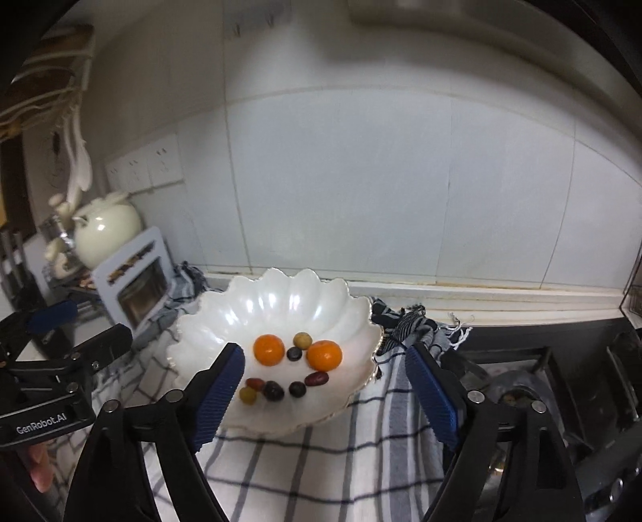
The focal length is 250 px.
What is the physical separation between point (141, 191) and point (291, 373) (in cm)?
47.0

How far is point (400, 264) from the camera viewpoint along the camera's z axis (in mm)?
403

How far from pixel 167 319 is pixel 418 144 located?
1.675 ft

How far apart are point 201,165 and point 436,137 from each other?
376mm

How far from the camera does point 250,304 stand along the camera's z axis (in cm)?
39.9

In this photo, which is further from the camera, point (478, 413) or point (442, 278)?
point (442, 278)

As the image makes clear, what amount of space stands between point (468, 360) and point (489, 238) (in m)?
0.22

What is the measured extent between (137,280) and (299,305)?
320 mm

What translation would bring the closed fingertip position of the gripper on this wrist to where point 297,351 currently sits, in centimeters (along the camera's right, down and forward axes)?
(-3.8, 6.8, 20.5)

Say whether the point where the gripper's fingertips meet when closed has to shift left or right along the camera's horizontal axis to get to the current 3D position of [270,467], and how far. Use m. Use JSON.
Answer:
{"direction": "left", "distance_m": 0.061}

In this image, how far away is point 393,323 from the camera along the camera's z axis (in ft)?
1.22

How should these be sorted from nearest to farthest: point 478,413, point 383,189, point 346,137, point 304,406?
point 478,413, point 304,406, point 346,137, point 383,189

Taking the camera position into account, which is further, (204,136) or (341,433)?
(204,136)

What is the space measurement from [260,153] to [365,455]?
427 millimetres

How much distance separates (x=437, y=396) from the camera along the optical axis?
0.08 meters

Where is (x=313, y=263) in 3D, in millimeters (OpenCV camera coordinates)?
(-18, -22, 430)

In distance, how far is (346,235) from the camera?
1.287ft

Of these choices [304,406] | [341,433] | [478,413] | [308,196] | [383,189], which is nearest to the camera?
[478,413]

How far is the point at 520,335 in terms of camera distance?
1.061ft

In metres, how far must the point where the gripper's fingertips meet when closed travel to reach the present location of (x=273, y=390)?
0.19

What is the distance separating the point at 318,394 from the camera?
0.28 meters

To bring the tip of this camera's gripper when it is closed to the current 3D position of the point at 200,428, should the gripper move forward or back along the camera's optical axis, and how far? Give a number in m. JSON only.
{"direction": "back", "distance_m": 0.066}

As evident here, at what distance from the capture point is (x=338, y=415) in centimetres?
26.5

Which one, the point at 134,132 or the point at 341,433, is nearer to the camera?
the point at 341,433

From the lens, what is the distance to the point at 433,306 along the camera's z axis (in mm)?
415

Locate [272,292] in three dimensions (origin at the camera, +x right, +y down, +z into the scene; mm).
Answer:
(-89, 27, 415)

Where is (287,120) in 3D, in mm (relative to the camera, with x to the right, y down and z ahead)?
(-54, -225, 303)
